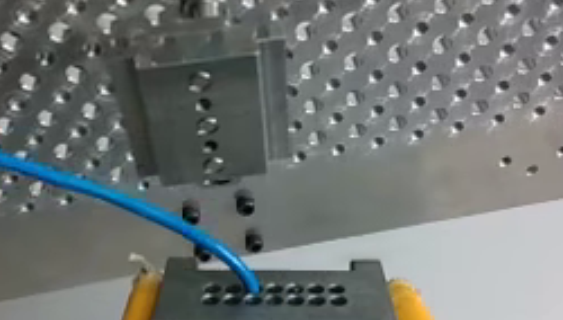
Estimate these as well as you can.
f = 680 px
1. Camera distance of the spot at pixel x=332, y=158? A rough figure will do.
About 34 centimetres
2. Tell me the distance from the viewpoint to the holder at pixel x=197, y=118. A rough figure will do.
About 17 centimetres
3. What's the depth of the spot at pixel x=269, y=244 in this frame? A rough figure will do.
About 38 centimetres
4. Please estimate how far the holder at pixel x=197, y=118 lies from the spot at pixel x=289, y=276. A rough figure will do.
About 6 centimetres
